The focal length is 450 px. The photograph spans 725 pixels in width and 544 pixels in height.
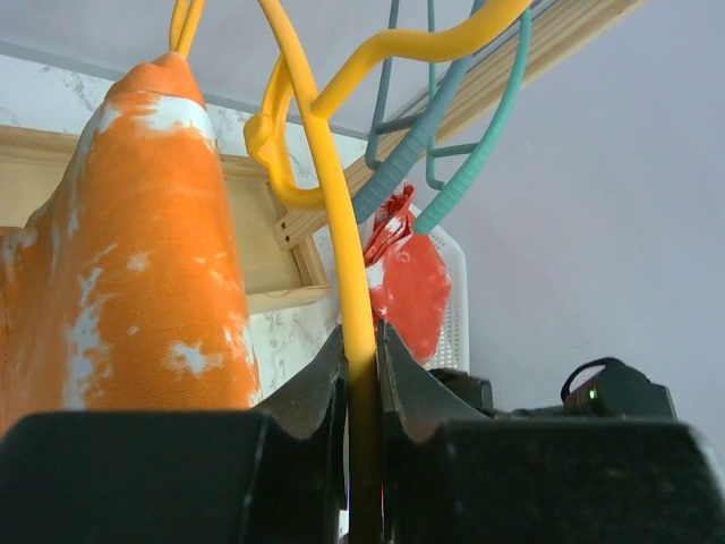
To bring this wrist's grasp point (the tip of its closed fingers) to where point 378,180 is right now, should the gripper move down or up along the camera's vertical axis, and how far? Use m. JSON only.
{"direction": "up", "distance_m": 0.069}

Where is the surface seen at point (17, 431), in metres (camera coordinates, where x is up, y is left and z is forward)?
(-0.012, 0.027, 0.034)

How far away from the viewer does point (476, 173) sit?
292mm

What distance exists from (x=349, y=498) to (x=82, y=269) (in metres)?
0.140

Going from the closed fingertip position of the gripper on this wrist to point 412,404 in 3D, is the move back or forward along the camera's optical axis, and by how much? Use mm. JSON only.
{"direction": "back", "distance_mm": 65}

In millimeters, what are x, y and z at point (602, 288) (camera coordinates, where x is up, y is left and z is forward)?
(-26, -427, 808)

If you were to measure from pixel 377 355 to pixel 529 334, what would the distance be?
2.807 ft

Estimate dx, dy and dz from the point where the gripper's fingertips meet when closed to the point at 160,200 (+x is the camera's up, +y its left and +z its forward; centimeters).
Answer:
(4.9, 8.5, 3.5)

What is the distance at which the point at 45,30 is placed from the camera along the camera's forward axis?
1.854 ft

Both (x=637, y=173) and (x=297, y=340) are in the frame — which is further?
(x=637, y=173)

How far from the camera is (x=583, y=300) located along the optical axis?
2.723ft

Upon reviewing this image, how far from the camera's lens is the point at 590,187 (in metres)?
0.810

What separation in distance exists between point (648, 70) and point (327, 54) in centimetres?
54.9

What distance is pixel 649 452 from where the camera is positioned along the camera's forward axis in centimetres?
3.2

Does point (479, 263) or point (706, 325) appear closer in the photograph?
point (706, 325)

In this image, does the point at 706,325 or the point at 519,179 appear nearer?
the point at 706,325

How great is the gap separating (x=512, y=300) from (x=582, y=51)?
1.594 feet

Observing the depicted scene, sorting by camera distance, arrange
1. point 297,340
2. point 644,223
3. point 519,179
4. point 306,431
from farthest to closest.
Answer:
1. point 519,179
2. point 644,223
3. point 297,340
4. point 306,431

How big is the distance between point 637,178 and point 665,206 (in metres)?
0.067

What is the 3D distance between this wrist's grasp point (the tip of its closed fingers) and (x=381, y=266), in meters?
0.508

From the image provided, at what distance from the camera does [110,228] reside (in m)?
0.176

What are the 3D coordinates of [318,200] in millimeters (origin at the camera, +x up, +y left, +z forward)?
(23, 16, 138)

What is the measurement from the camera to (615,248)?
2.591 ft

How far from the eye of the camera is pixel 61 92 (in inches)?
22.58

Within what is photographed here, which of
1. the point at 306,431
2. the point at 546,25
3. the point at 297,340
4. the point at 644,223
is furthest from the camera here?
the point at 644,223

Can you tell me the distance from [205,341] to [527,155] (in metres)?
0.850

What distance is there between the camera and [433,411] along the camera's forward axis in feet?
0.265
